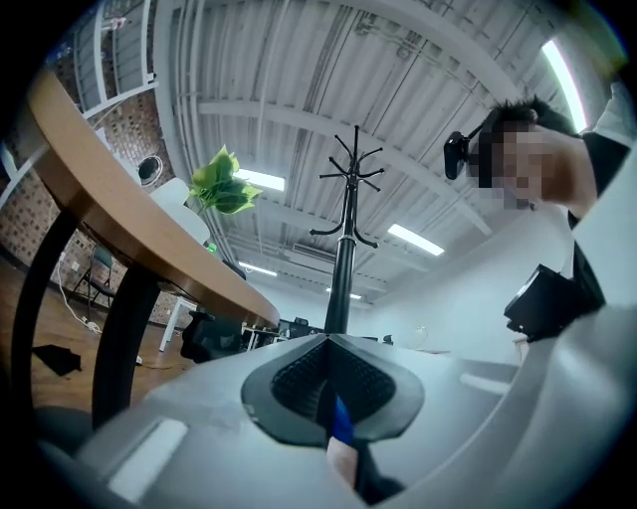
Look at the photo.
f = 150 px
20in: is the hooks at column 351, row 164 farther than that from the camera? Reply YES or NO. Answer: YES
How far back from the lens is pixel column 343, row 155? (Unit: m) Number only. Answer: 1.904
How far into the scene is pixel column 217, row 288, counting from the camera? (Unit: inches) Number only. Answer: 4.2
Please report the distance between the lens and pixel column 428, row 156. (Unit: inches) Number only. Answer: 63.2
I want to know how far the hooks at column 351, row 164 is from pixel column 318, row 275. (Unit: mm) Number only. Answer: 4635
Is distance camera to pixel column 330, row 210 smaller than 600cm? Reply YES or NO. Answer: YES
